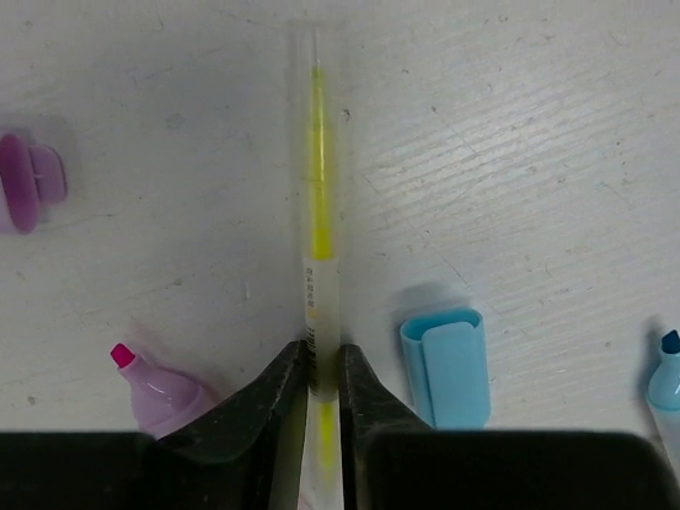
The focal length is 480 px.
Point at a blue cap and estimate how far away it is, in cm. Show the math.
Position in the image: (444, 350)
Endpoints: (408, 374), (485, 367)
Apparent size = sqrt((485 - 408)^2 + (374 - 367)^2) = 77 px
True size ≈ 2.3 cm
Distance = focal length * true size / apparent size = 480 * 2.3 / 77 = 14.3 cm
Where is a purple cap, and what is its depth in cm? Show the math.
Position in the image: (7, 177)
Endpoints: (11, 133), (11, 232)
Apparent size = 232 - 133 = 99 px
True size ≈ 2.2 cm
Distance = focal length * true size / apparent size = 480 * 2.2 / 99 = 10.7 cm
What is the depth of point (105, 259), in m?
0.132
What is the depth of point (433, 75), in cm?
11.4
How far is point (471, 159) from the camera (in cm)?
12.4
